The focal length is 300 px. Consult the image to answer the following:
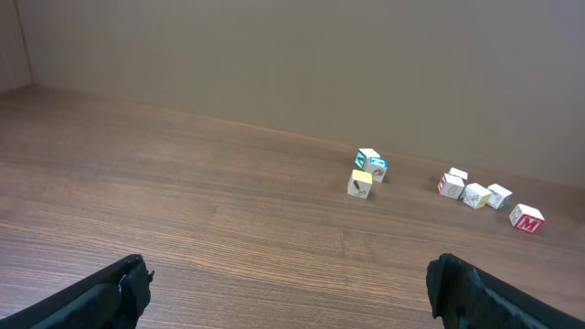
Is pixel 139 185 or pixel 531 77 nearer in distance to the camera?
pixel 139 185

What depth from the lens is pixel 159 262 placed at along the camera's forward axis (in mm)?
294

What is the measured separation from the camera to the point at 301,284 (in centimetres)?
30.4

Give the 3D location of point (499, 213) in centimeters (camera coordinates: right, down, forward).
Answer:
(35.2, 8.2, 50.0)

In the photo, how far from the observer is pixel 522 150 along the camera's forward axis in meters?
0.627

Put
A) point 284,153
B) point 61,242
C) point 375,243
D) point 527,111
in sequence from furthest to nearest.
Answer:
point 527,111 → point 284,153 → point 375,243 → point 61,242

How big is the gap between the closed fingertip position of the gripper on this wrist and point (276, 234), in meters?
0.269

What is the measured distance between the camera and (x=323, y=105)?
605 millimetres

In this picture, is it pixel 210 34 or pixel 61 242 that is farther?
pixel 210 34

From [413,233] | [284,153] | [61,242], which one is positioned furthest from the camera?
[284,153]

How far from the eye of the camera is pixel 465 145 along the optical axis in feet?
2.068

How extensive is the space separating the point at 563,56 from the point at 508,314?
684 mm

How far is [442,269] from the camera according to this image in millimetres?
91

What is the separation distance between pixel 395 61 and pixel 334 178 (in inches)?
10.05

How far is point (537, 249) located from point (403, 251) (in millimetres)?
226

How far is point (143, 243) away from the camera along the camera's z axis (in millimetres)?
311

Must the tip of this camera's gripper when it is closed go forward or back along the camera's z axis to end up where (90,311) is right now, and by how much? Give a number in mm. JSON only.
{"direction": "back", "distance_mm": 26}

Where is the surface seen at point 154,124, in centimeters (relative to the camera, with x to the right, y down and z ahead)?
(-25.9, -7.6, 55.1)

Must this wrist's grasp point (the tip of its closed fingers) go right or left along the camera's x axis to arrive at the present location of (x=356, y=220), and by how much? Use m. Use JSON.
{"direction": "right", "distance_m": 0.088}

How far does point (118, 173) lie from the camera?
40.6cm

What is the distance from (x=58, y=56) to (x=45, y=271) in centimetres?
52.2

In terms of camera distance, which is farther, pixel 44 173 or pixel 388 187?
pixel 388 187

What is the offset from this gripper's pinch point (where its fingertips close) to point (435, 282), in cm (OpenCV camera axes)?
(4.7, 0.4, 0.0)

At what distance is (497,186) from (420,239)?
0.233 m

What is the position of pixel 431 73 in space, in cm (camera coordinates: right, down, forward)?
(26.4, -17.5, 56.1)

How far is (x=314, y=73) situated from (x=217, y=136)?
0.223 meters

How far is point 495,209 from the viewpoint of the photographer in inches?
19.99
